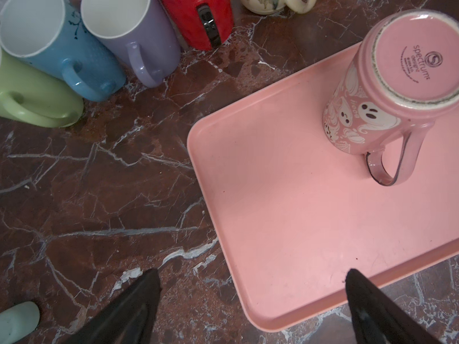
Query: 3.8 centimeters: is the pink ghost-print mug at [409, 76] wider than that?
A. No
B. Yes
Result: B
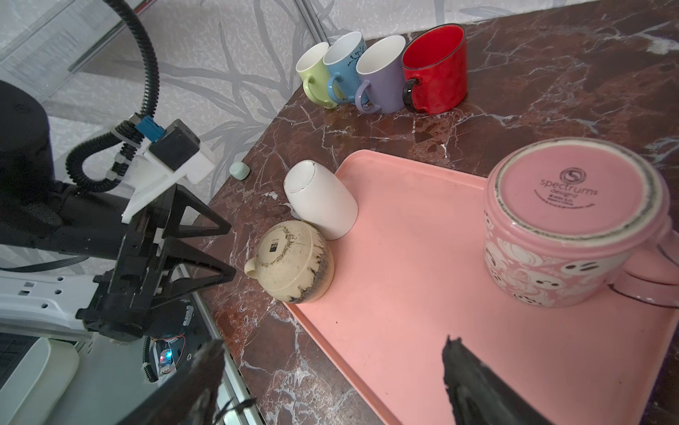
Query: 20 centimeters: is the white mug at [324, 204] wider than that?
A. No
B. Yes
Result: A
